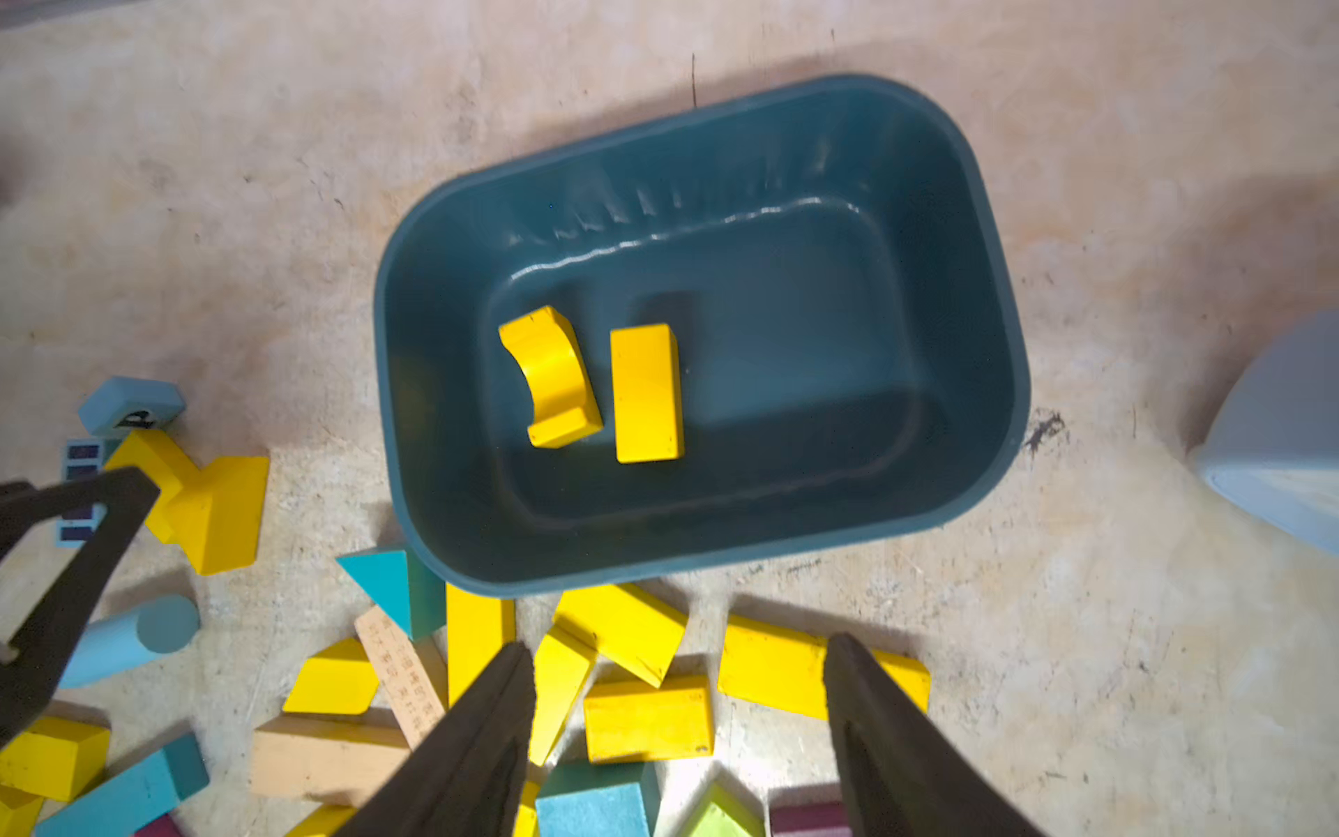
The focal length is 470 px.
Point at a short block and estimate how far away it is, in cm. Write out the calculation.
Pixel: (646, 390)
Opposite edges: (614, 395), (680, 391)
Size in pixels = sqrt((680 - 614)**2 + (395 - 391)**2) = 66 px
True size ~ 3.1 cm
Depth = focal length * true size / size in pixels = 470 * 3.1 / 66 = 22.1 cm
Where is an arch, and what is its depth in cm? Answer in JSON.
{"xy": [551, 376], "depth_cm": 23.3}
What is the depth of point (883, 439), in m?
0.23
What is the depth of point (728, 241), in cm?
24.5
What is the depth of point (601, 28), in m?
0.27
